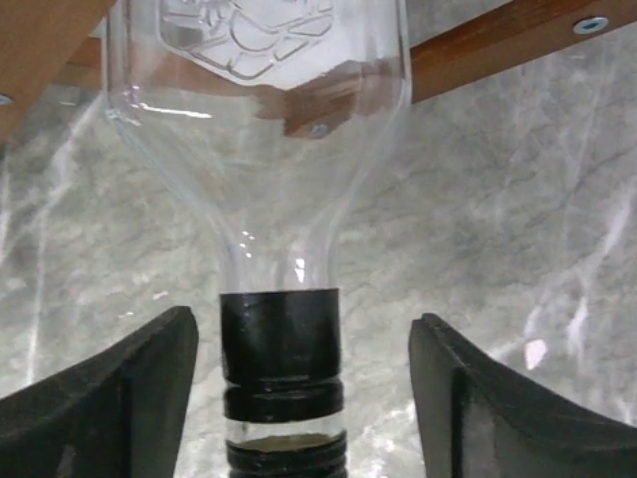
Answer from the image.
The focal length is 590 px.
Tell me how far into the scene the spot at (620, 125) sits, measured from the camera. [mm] Approx. 210 mm.
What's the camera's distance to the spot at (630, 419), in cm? Approx. 20.4 cm.
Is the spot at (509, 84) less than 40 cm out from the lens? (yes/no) Yes.
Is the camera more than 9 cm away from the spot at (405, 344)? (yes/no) Yes.
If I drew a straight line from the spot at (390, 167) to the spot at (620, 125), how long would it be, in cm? Approx. 8.4 cm.
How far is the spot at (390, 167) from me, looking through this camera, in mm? Approx. 225 mm.
